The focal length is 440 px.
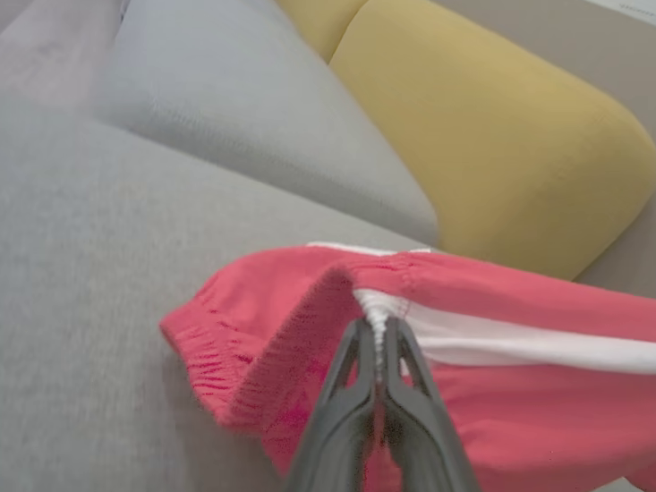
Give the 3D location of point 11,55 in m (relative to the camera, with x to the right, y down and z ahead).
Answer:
(-0.785, -0.473, 1.195)

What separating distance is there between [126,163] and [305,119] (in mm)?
445

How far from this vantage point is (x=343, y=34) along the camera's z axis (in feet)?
5.35

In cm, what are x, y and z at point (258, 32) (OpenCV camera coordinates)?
(-16.2, -50.4, 111.2)

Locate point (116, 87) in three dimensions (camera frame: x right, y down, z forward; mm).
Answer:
(-271, -204, 614)

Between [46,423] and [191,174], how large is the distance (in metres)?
0.24

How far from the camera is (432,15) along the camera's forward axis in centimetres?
121.3

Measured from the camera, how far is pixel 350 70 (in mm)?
1458

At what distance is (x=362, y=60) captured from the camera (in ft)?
4.64

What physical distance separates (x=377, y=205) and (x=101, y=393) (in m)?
0.57

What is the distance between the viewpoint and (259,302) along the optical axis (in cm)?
20.9

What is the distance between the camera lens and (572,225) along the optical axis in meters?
0.78

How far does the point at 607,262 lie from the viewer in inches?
34.52

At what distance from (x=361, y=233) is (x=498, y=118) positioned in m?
0.55

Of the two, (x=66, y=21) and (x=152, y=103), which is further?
(x=66, y=21)

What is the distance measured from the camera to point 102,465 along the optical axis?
157 millimetres

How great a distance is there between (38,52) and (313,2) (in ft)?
3.41

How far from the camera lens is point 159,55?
2.210 feet

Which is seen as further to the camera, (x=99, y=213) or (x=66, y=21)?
(x=66, y=21)

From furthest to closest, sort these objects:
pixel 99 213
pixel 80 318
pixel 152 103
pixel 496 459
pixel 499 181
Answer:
pixel 499 181, pixel 152 103, pixel 99 213, pixel 80 318, pixel 496 459

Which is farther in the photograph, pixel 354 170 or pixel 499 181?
pixel 499 181

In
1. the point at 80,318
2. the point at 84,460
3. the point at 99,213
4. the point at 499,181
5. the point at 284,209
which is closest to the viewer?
the point at 84,460

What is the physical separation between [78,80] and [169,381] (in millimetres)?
1331
